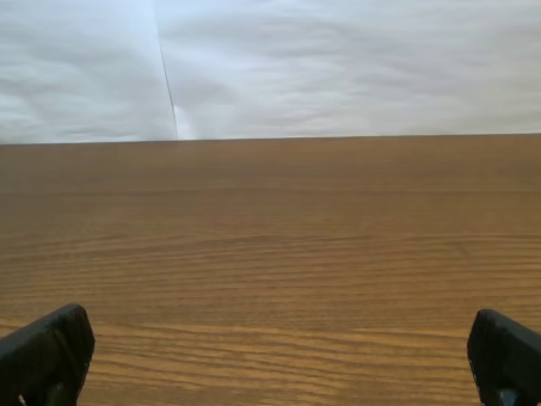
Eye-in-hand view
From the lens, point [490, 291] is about 12.9 in away.
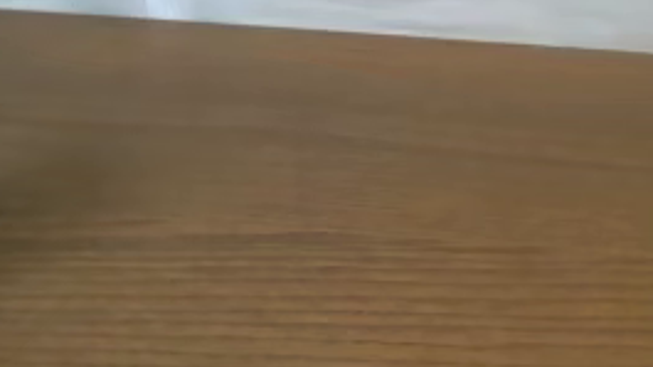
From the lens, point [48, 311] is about 14.7 in away.
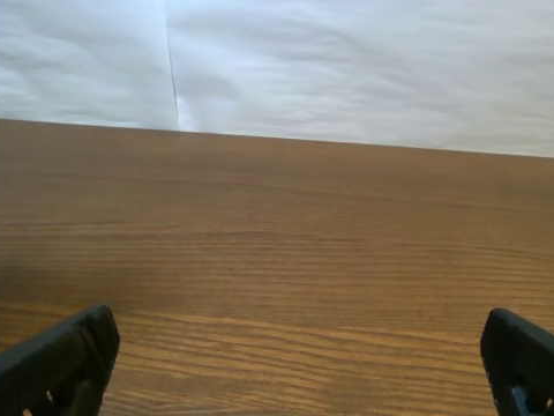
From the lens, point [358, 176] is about 21.1 in away.
